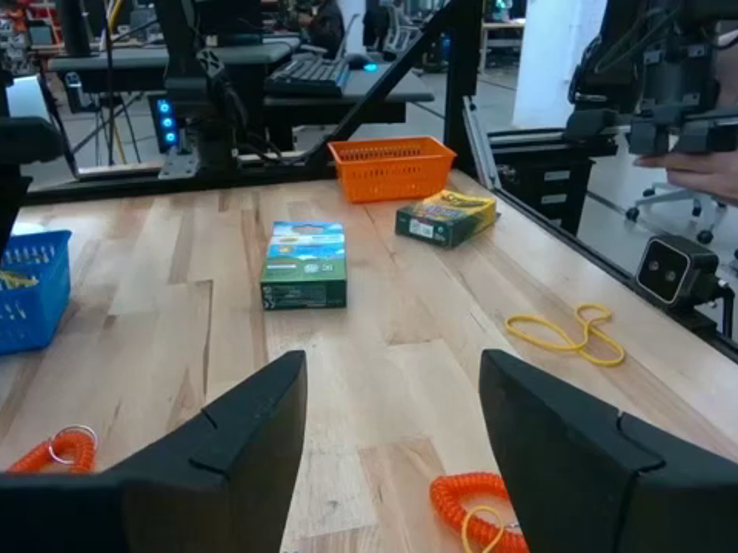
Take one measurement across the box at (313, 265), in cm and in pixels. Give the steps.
True size: about 7.3 cm
Edges: (263, 265), (346, 265)
Size in pixels = 346 - 263 = 83 px
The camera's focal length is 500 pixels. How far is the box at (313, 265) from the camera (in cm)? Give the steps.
Distance = focal length * true size / size in pixels = 500 * 7.3 / 83 = 44.0 cm
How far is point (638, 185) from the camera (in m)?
3.403
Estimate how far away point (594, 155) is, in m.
0.829
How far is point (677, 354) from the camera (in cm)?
35.6
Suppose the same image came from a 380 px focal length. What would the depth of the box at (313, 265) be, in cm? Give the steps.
Distance = focal length * true size / size in pixels = 380 * 7.3 / 83 = 33.4 cm
